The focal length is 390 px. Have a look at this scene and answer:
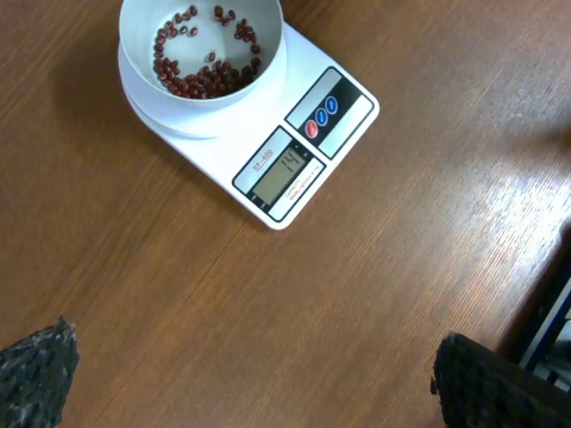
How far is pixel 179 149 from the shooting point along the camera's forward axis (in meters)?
0.33

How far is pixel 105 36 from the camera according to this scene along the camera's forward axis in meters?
0.36

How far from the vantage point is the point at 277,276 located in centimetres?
34.6

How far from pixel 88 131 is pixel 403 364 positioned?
355 mm

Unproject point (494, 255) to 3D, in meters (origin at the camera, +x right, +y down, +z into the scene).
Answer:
(0.193, 0.038, 0.368)

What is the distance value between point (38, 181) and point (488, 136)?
424 mm

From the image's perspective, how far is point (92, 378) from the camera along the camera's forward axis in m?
0.32

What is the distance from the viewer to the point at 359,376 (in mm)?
342

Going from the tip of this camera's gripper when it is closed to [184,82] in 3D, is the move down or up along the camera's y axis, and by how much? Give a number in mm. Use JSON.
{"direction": "up", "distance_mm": 142}

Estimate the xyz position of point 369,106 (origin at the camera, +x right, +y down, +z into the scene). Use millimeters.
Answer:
(76, -98, 357)

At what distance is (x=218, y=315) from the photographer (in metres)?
0.34

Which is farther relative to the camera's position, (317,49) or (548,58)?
(548,58)

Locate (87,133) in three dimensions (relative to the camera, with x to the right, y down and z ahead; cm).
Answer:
(-18.3, -7.4, 34.6)

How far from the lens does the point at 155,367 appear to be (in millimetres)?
325

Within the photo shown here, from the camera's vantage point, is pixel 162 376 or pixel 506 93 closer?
pixel 162 376

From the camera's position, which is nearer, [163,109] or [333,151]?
[163,109]

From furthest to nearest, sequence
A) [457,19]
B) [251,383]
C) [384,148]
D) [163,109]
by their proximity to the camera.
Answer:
[457,19], [384,148], [251,383], [163,109]

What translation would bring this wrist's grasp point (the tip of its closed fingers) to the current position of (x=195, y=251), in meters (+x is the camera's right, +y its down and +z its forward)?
(-0.074, 0.000, 0.246)

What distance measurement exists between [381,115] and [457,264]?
0.15 metres

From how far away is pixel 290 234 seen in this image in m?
0.35

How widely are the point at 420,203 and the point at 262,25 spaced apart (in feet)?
0.69

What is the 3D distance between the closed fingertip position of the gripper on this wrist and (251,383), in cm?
26.3

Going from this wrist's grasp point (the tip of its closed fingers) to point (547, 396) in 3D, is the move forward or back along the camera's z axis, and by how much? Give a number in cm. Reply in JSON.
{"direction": "back", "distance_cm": 2.8}

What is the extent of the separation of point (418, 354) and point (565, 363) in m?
0.12

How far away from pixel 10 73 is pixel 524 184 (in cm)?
49.9

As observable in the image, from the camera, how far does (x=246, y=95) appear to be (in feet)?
1.02

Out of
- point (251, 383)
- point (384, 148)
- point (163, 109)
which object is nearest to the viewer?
point (163, 109)
